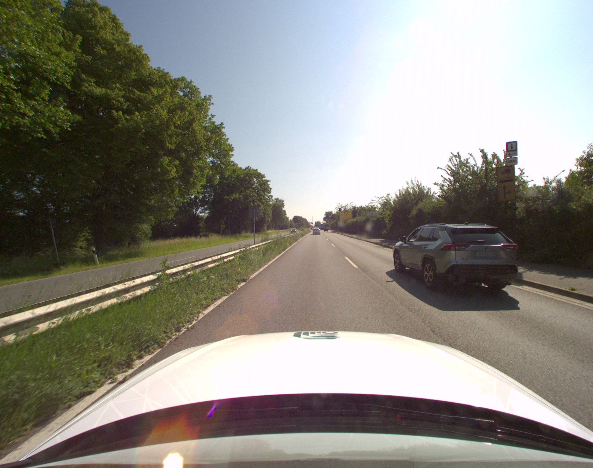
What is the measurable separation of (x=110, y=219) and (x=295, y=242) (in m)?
15.9

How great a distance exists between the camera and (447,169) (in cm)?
1544

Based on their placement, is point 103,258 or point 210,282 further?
point 103,258

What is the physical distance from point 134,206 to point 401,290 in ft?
65.7

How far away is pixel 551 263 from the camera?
894 centimetres

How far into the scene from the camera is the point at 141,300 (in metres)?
4.51

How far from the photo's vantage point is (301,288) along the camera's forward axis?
7157mm

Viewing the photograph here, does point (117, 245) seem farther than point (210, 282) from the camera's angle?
Yes

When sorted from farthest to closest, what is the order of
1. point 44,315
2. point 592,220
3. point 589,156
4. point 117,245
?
point 117,245 > point 589,156 > point 592,220 > point 44,315

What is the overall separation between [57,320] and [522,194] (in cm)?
1554

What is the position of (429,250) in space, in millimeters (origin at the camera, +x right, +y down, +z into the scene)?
(3387, 421, 6741)

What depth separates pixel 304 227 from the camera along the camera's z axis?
7619 cm

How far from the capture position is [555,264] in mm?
8797

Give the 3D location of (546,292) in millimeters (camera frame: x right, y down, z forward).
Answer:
(5954, 1381, 6199)

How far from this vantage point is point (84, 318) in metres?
3.13

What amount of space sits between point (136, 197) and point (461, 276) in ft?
78.2

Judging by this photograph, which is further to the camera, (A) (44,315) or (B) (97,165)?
(B) (97,165)

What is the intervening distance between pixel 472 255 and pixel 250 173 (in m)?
55.9

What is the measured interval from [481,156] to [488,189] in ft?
5.57

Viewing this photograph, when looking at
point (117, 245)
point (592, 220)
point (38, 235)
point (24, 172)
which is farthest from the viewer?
point (117, 245)

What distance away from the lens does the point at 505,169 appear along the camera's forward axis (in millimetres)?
11109

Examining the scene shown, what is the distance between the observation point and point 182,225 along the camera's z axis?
61154 millimetres

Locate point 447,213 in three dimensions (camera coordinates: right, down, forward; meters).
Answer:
(9.25, -1.21, 16.14)
